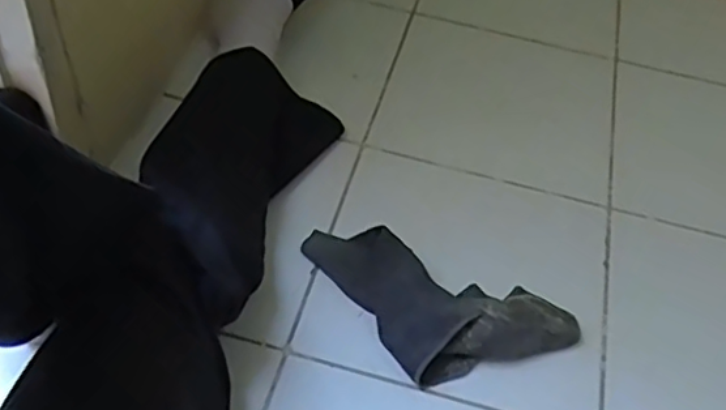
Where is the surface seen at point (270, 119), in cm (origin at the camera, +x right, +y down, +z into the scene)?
(-10.6, -9.8, 86.7)

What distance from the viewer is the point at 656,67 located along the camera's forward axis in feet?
3.563

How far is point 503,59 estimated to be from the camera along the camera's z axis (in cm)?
106.1

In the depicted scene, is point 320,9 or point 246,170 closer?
point 246,170

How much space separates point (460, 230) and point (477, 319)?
0.500 ft

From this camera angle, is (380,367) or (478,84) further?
(478,84)

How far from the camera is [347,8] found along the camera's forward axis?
1039 mm

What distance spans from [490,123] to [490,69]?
0.106 meters

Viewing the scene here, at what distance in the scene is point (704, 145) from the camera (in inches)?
38.88

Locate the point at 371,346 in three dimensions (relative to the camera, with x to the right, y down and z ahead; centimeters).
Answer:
(0.8, 13.6, 72.6)

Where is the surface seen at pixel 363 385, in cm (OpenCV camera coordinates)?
(0.1, 16.9, 70.4)

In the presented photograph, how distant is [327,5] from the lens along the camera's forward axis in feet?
3.356

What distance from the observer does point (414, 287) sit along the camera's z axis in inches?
28.63

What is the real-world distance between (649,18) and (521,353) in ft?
2.152

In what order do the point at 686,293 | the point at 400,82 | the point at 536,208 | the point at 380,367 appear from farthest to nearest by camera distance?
the point at 400,82 > the point at 536,208 > the point at 686,293 > the point at 380,367

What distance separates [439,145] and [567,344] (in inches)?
11.88

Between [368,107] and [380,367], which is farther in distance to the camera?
[368,107]

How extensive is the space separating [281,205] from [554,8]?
1.900 ft

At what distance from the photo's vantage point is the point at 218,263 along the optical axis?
2.058ft

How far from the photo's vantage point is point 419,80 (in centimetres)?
100.6

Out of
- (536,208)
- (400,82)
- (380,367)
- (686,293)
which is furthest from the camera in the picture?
(400,82)

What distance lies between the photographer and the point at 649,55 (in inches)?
43.23

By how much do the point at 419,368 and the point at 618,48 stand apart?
64.1cm
